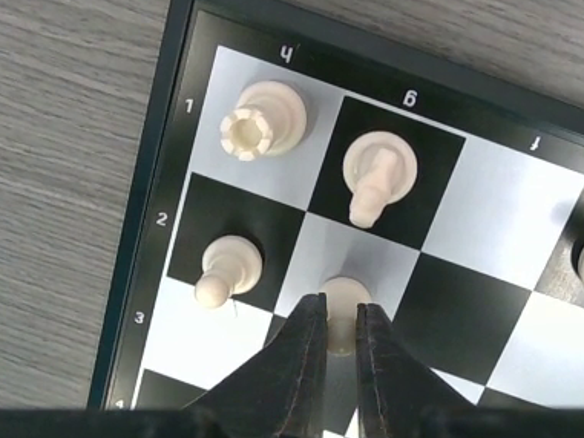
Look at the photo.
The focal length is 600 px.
Q1. Depth to the flat black-and-white chequered chessboard @ (503, 221), please. Give it in mm.
A1. 148 mm.

Q2. Depth to pixel (223, 395), please. Give it in mm.
A2. 86 mm.

Q3. Depth to pixel (112, 299), please. Give it in mm.
A3. 176 mm.

